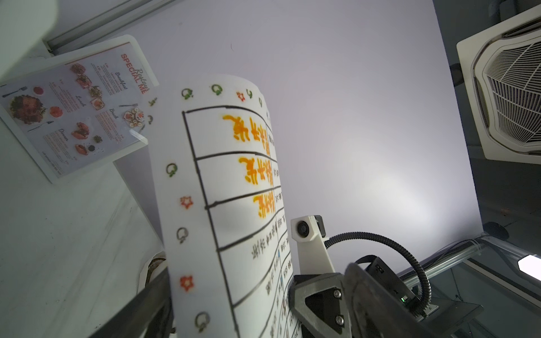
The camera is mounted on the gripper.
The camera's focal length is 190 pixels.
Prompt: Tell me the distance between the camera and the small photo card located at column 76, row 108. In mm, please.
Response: 313

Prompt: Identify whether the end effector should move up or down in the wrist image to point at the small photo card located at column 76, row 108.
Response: up

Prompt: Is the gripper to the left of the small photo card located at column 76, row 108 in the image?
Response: Nope.

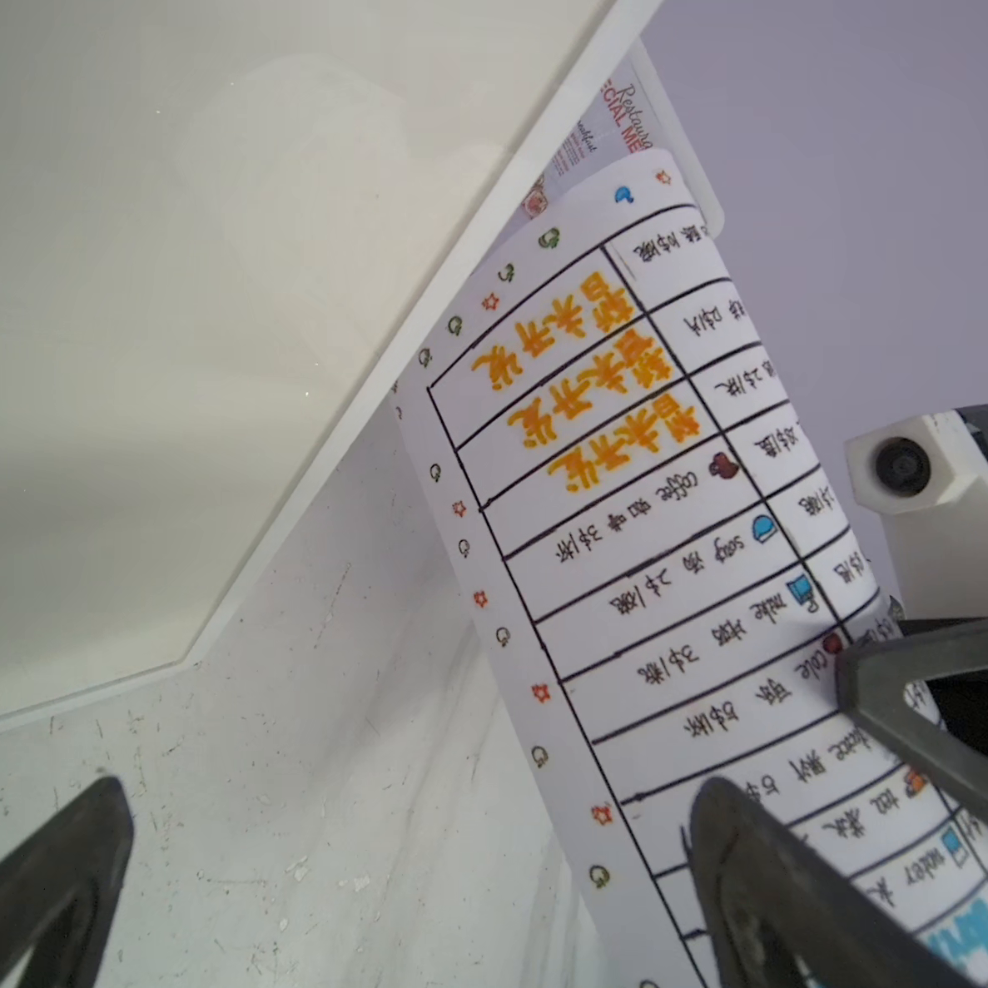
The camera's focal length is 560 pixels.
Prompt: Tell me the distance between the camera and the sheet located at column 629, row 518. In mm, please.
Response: 178

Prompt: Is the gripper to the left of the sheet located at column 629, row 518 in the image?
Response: Yep.

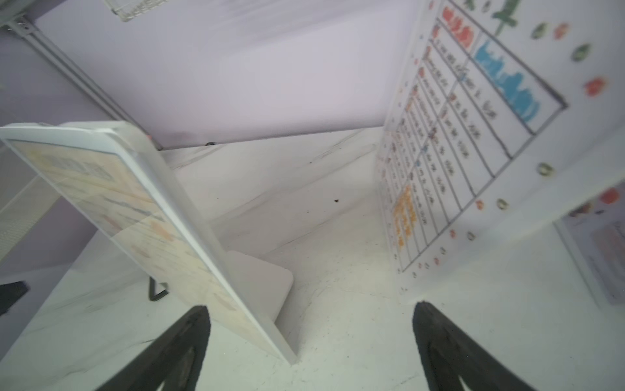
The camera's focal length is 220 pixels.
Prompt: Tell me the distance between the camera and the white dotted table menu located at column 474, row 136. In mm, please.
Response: 152

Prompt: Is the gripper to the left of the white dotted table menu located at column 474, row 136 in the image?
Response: Yep.

